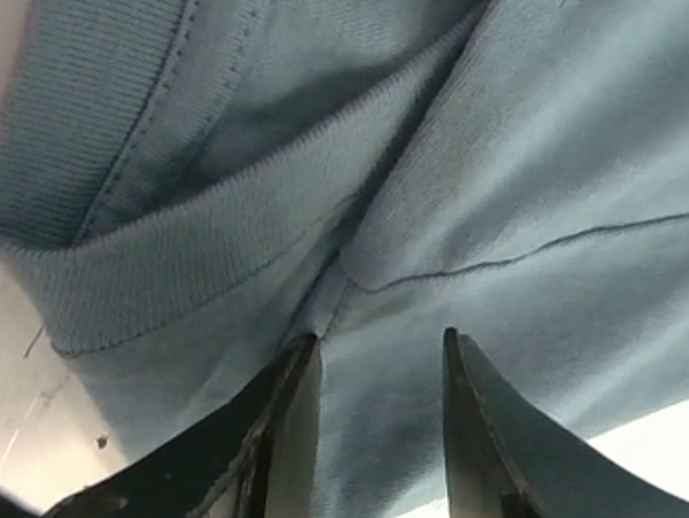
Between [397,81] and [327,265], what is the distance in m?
0.038

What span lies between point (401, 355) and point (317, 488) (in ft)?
0.124

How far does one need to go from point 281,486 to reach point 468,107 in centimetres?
6.6

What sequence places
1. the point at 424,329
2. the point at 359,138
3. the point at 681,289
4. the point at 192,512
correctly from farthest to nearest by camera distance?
the point at 681,289, the point at 424,329, the point at 359,138, the point at 192,512

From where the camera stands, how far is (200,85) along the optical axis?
0.361 feet

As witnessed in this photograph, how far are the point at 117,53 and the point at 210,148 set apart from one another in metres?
0.021

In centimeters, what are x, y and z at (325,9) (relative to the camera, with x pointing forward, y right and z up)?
(11.3, -0.3, 3.6)

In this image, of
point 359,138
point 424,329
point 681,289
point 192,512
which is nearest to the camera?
point 192,512

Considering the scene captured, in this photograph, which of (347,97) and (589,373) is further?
(589,373)

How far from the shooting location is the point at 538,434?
0.095m

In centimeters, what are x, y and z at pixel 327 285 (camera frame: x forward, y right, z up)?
(14.5, -0.3, -0.5)

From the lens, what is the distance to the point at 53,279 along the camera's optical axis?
0.109 meters

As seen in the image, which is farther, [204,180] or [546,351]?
[546,351]

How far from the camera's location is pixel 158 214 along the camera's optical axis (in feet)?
0.368

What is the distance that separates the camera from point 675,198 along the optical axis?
0.564 ft

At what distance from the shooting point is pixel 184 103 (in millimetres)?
111

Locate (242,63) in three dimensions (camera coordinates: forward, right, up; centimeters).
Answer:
(11.1, -1.4, 2.7)

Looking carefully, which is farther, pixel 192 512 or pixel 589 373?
pixel 589 373

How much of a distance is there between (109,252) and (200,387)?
1.62 inches

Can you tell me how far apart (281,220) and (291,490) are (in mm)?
42

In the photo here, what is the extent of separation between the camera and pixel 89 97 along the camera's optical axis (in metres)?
0.104

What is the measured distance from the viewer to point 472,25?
122 millimetres

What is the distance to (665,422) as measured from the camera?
26.8cm
